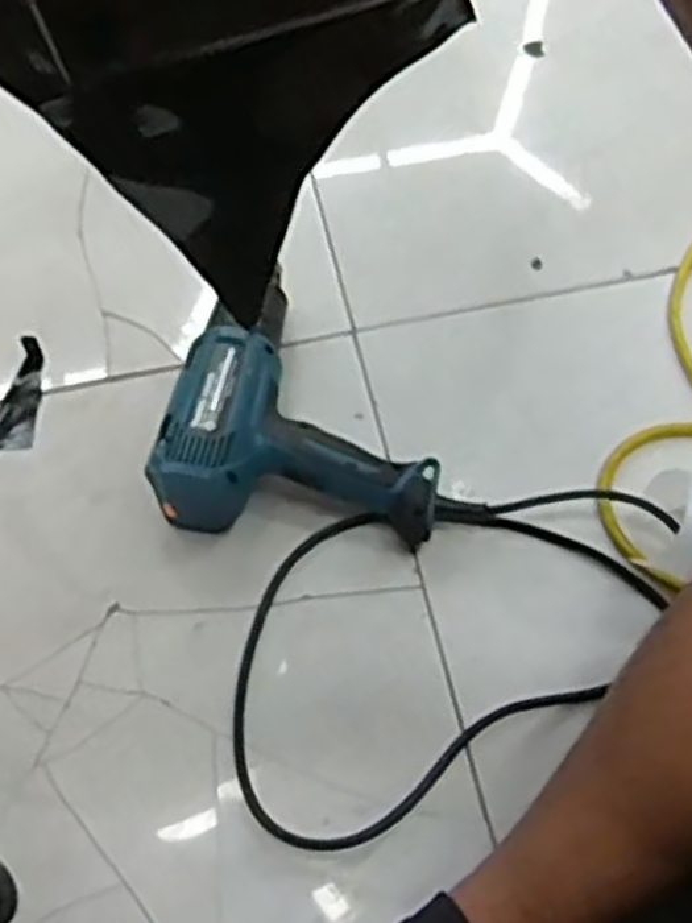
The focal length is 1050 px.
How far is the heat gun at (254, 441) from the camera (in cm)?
79.2
